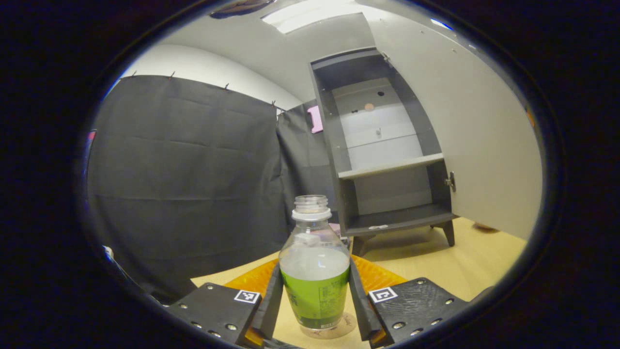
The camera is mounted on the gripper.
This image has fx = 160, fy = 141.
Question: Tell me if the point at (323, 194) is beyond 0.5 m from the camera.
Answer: Yes.

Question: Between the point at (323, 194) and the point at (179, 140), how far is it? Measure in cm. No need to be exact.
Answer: 113 cm.

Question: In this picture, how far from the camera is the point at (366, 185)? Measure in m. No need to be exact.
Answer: 0.71 m.

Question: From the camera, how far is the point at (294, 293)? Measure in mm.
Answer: 99 mm.

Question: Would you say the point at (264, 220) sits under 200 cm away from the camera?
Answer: Yes.

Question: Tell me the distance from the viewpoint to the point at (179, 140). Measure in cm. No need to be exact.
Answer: 74 cm.

